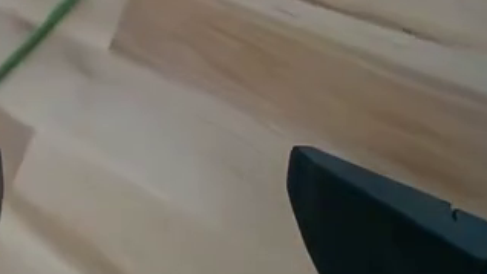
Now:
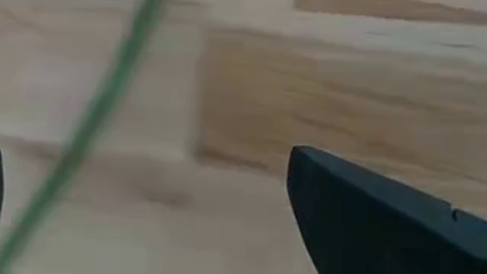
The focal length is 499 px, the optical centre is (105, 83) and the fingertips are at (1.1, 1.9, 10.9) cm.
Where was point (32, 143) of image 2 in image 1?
[21, 19]
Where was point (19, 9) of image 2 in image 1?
out of view
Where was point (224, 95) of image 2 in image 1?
[138, 14]
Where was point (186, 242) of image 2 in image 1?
[90, 102]
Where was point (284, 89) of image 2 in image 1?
[174, 18]
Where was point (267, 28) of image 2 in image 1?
out of view
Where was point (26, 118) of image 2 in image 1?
[22, 3]
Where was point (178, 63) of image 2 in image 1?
out of view
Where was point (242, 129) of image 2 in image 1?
[143, 37]
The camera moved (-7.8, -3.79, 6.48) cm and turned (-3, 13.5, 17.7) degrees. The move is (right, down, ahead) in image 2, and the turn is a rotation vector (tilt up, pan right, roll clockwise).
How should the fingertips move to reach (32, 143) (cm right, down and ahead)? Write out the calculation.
Match in image 1: (21, 19)
Lens distortion: small
Corrected for the turn = (21, 19) rotated by (3, -13.5, -17.7) degrees = (-128, 37)
Shift in x = -128 - 32 = -160 px
Pixels from centre = -128 - 105 = -233 px
Depth = (focal length × move right - pixels from centre × move ahead) / shift = (499 × (-7.8) - (-233) × 6.48) / (-160) = (-3892.2 - (-1509.84)) / (-160) = -2382.36 / (-160) = 14.9 cm
Right of the camera = (x - centre x) × depth / focal length = (32 - 105) × 14.9 / 499 = -2.2 cm
Down from the camera = (y - centre y) × depth / focal length = (143 - 83) × 14.9 / 499 = 1.8 cm
Offset = (right, down, depth) - fingertips = (-2.2, 1.8, 14.9) - (1.1, 1.9, 10.9) = (-3.3, -0.1, 4.0) cm
Is that point where the fingertips would close? no
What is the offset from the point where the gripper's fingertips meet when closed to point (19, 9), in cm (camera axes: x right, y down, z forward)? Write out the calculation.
Match in image 1: out of view, so can't triangulate
Estimated depth ≈ 15.3 cm
Right of the camera = (x - centre x) × depth / focal length = (19 - 105) × 15.3 / 499 = -2.6 cm
Down from the camera = (y - centre y) × depth / focal length = (9 - 83) × 15.3 / 499 = -2.3 cm
Offset = (right, down, depth) - fingertips = (-2.6, -2.3, 15.3) - (1.1, 1.9, 10.9) = (-3.7, -4.2, 4.4) cm
Is that point where the fingertips would close? no
